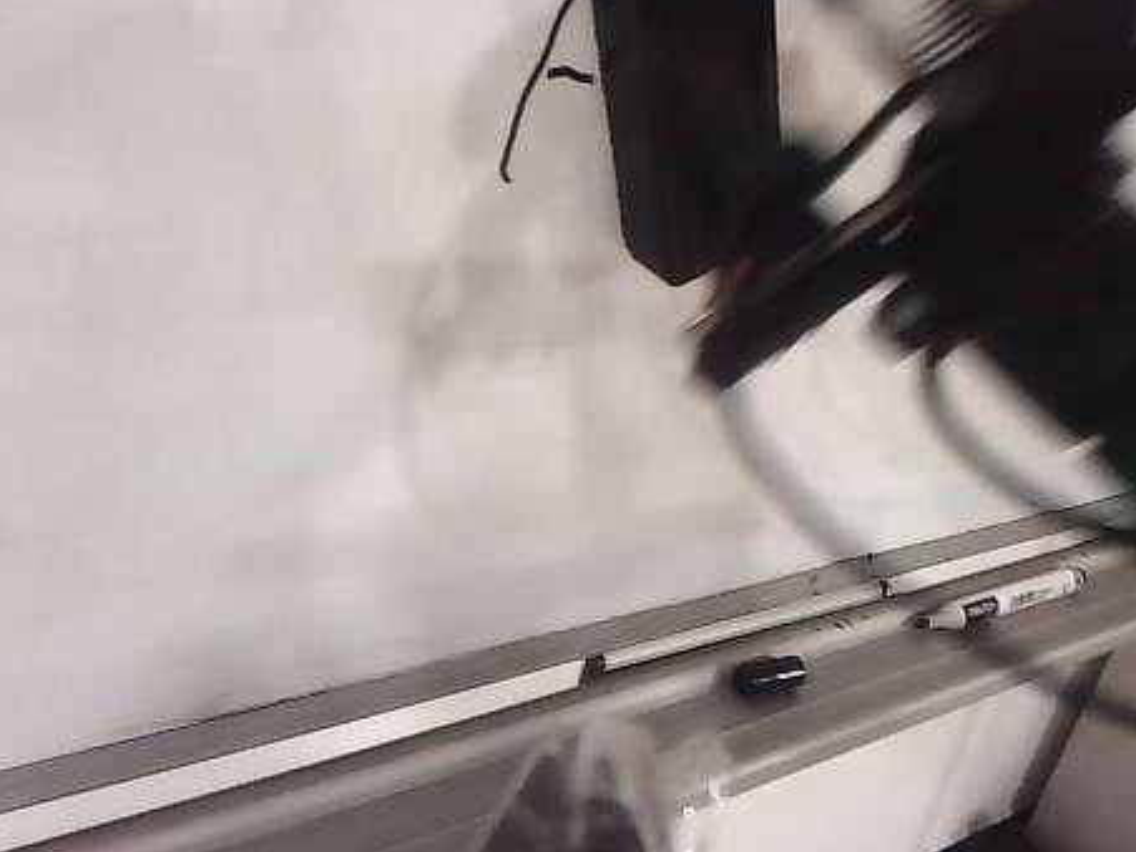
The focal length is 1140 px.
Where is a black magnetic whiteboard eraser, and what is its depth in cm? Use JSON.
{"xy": [687, 59], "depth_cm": 33.1}
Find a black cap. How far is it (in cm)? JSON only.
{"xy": [772, 674], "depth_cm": 54.0}
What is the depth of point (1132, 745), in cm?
152.4
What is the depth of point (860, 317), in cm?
49.0
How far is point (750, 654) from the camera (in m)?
0.547
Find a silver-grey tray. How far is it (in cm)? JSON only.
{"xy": [353, 735], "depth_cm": 43.8}
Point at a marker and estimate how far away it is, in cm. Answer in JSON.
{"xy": [999, 604], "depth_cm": 63.6}
